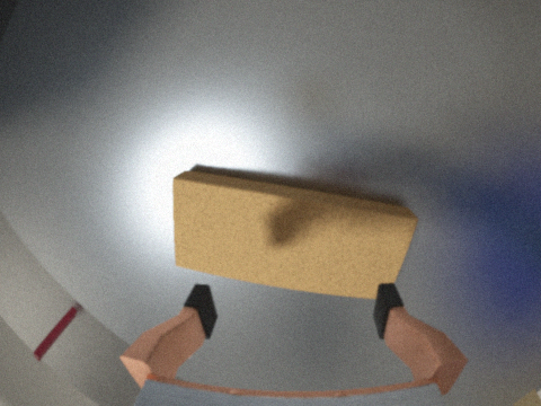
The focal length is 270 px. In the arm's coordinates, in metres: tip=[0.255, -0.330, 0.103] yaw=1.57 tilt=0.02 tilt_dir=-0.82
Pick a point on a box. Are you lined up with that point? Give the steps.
Box: pixel (287, 235)
Spot straight below the gripper: (297, 249)
Error right in the image ≈ -0.006 m
Error up in the image ≈ 0.011 m
Image right, in the arm's axes = (cos(yaw), sin(yaw)) = (cos(1.57), sin(1.57)) = (0.001, 1.000)
Image up, in the arm's axes = (-sin(yaw), cos(yaw)) = (-1.000, 0.001)
Move = error right * image right + error up * image up = -0.006 * (0.001, 1.000) + 0.011 * (-1.000, 0.001) = (-0.011, -0.006) m
Goal = tip + move = (0.255, -0.330) + (-0.011, -0.006) = (0.244, -0.336) m
Length of the move = sqrt((-0.011)^2 + (-0.006)^2) = 0.013 m
Lined up (within 0.02 m)? 0.013 < 0.02, so yes
